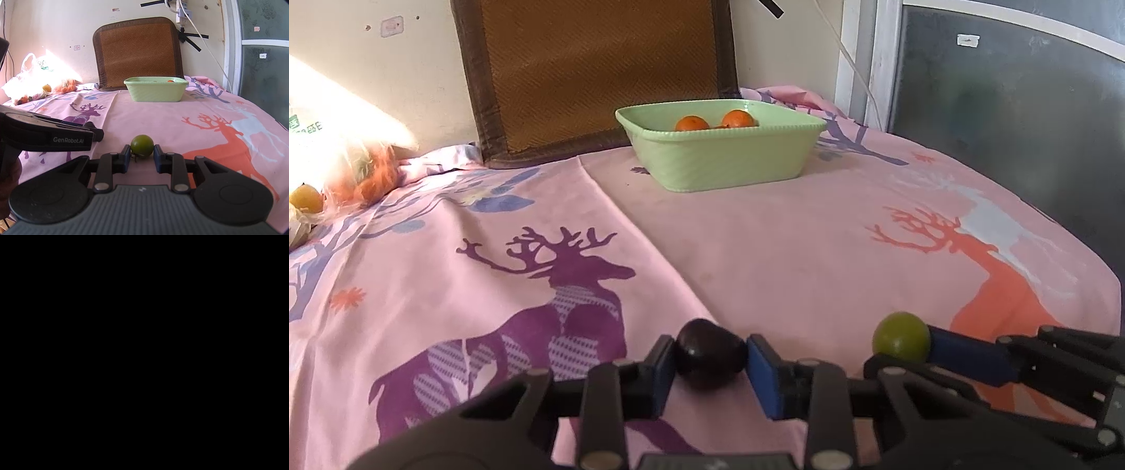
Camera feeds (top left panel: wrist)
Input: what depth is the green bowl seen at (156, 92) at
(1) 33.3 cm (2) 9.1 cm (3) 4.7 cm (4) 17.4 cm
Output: 1
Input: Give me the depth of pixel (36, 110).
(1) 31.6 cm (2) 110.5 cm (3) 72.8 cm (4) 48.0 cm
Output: 1
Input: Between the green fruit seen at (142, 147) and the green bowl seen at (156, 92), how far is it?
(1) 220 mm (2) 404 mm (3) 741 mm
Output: 1
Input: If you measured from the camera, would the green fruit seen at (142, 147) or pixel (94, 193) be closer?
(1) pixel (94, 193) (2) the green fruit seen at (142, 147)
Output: 1
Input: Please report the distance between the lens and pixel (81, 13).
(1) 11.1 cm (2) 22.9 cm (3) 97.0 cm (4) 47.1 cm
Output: 4
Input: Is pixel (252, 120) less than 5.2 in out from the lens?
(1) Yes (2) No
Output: 2
